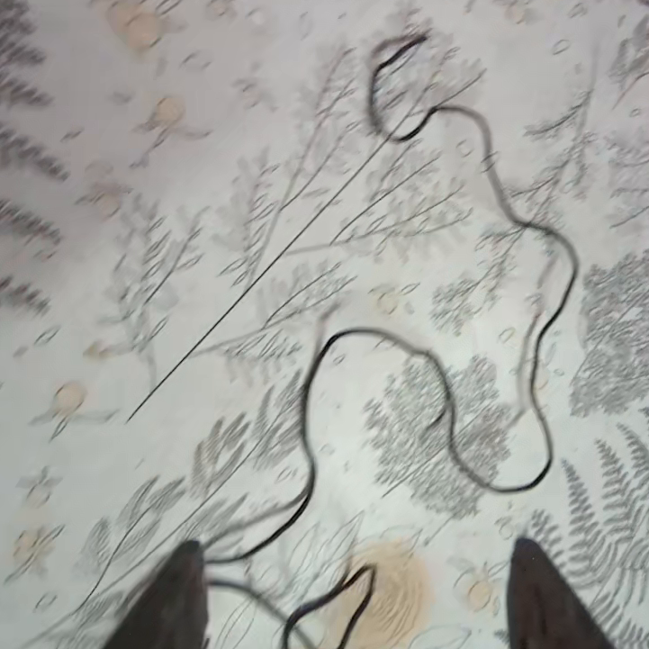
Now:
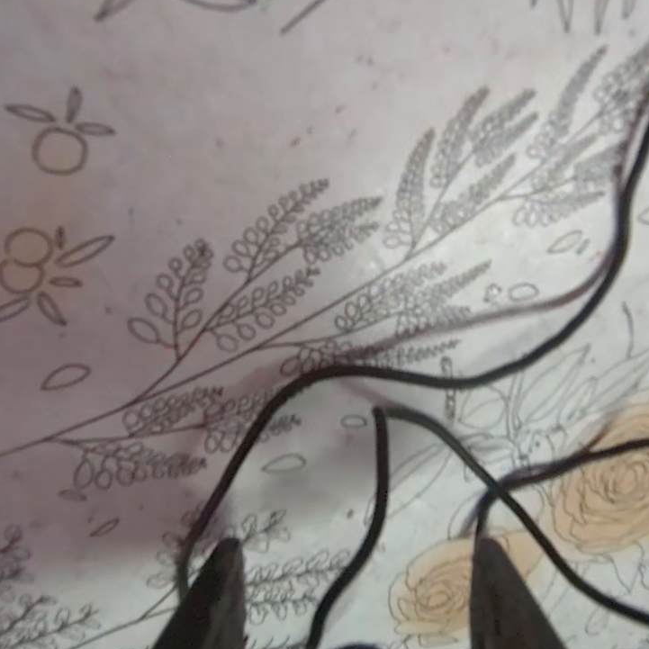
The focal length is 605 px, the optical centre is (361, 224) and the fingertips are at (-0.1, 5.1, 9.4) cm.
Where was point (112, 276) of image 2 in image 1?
[66, 543]
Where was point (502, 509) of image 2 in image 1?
[295, 637]
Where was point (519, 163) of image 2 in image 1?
[248, 444]
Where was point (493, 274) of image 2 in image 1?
[251, 499]
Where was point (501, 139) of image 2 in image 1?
[236, 436]
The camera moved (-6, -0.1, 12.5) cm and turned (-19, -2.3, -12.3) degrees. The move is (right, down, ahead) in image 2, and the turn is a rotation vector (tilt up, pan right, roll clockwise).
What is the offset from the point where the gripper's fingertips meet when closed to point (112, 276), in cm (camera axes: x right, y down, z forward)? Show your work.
In image 1: (66, 543)
Lens distortion: small, but non-square pixels can throw off triangulation
Depth by eye ≈ 8.2 cm
Right of the camera = (x - centre x) × depth / focal length = (112 - 361) × 8.2 / 605 = -3.4 cm
Down from the camera = (y - centre y) × depth / focal length = (276 - 224) × 8.2 / 605 = 0.7 cm
Offset = (right, down, depth) - fingertips = (-3.4, 0.7, 8.2) - (-0.1, 5.1, 9.4) = (-3.3, -4.4, -1.2) cm
Between the fingers? no
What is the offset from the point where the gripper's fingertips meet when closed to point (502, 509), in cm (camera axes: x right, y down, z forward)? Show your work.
In image 1: (295, 637)
Lens distortion: small
Corrected for the turn = (295, 637) rotated by (19, 2.3, 12.3) degrees = (273, 373)
Shift in x = 273 - 502 = -229 px
Pixels from centre = 273 - 361 = -88 px
Depth = (focal length × move right - pixels from centre × move ahead) / shift = (605 × (-6) - (-88) × 12.5) / (-229) = (-3630 - (-1100)) / (-229) = -2530 / (-229) = 11.0 cm
Right of the camera ≈ 2.6 cm
Down from the camera ≈ 4.8 cm
Offset = (right, down, depth) - fingertips = (2.6, 4.8, 11.0) - (-0.1, 5.1, 9.4) = (2.7, -0.3, 1.6) cm
Between the fingers? maybe
